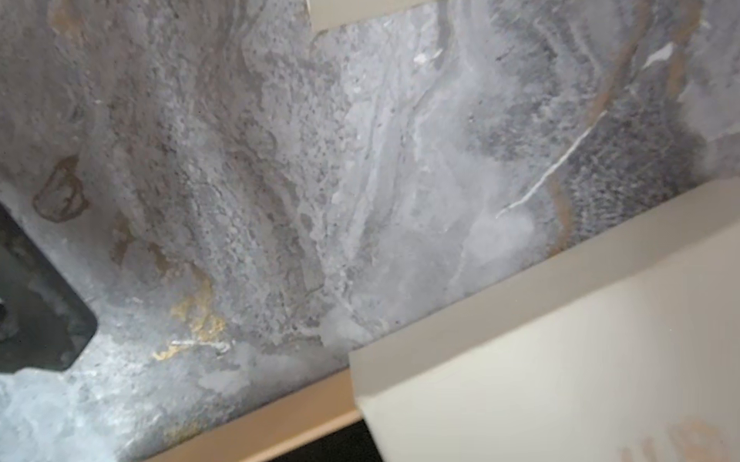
distance from camera to point (x=327, y=238) (inches) = 4.9
depth reading for point (x=716, y=81) (inches) = 5.1
point (x=381, y=140) depth estimate (inches) = 5.0
point (x=620, y=76) depth beyond point (x=625, y=373) (inches) = 1.5
